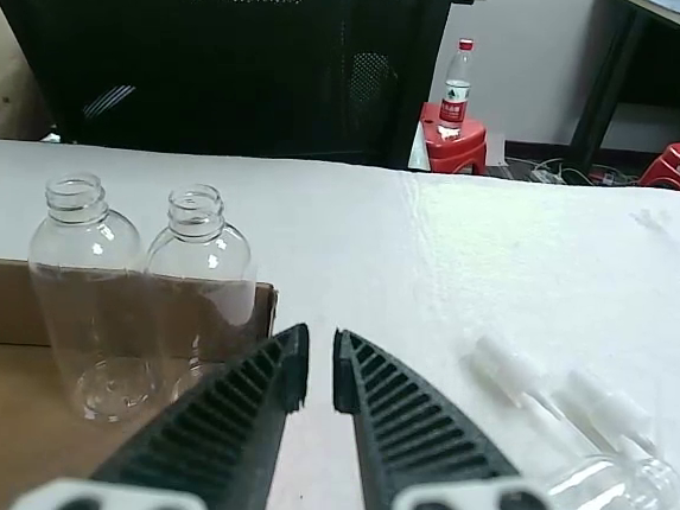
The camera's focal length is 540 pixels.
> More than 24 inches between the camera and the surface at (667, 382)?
No
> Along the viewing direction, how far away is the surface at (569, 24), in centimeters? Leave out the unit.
171.1
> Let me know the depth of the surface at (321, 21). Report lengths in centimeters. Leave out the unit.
56.7
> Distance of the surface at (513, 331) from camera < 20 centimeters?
No
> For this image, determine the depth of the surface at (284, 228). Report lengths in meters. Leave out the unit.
0.451
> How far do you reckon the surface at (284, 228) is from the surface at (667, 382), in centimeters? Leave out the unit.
29.5
